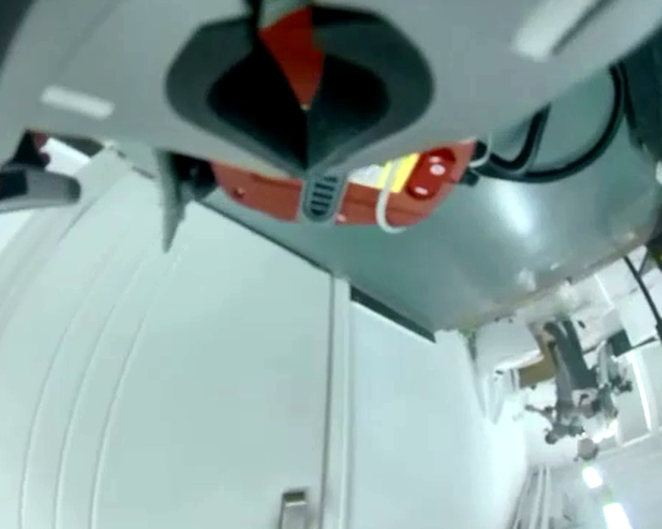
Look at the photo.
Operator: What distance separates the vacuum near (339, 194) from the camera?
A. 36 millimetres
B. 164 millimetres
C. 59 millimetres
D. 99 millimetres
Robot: B
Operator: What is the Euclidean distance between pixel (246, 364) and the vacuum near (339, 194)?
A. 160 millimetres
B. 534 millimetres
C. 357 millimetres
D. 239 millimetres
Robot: B
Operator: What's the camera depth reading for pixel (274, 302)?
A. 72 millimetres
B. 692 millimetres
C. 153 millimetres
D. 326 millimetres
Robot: B
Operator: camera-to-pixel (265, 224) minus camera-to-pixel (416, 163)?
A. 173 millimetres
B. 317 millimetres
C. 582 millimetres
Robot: C
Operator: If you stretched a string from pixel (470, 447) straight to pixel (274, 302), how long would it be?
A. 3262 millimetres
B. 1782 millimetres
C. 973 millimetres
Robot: B
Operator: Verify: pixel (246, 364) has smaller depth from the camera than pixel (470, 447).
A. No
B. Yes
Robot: B
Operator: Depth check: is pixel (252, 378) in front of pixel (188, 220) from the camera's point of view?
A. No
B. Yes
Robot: B
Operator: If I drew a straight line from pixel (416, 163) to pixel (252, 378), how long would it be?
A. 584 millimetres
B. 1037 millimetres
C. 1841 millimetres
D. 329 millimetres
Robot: A
